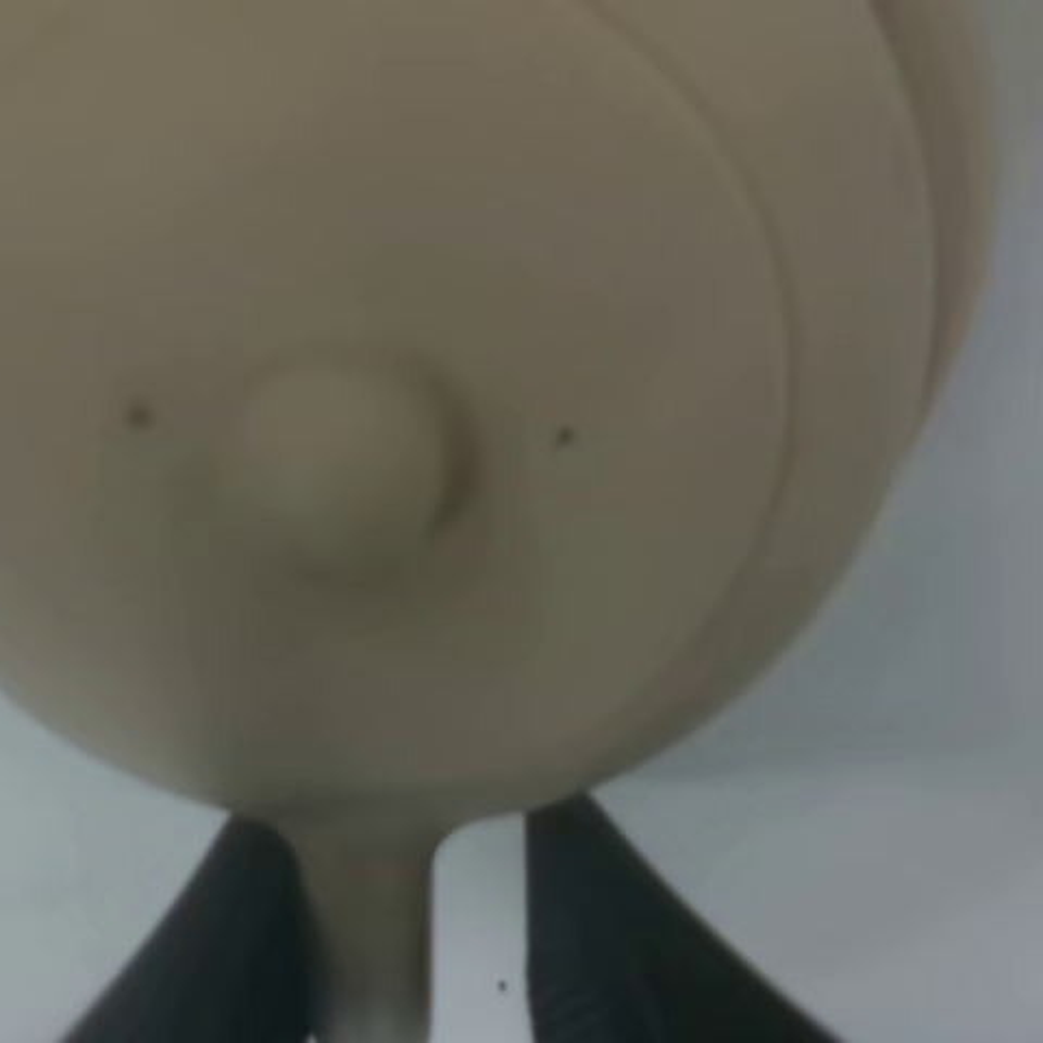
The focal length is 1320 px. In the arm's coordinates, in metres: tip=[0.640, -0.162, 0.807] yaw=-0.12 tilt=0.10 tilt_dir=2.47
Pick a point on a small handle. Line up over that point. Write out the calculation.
Small handle: pixel (370, 946)
Spot straight below the gripper: (379, 853)
Error right in the picture ≈ -0.001 m
Error up in the picture ≈ -0.001 m
Picture right, in the arm's axes = (cos(yaw), sin(yaw)) = (cos(-0.12), sin(-0.12)) = (0.993, -0.120)
Picture up, in the arm's axes = (-sin(yaw), cos(yaw)) = (0.120, 0.993)
Move = error right × picture right + error up × picture up = -0.001 × (0.993, -0.120) + (-0.001) × (0.120, 0.993) = (-0.001, -0.001) m
Target = tip + move = (0.640, -0.162) + (-0.001, -0.001) = (0.639, -0.163) m
Distance to move = √((-0.001)² + (-0.001)²) = 0.001 m
Lined up already (within 0.02 m)? 0.001 < 0.02, so yes
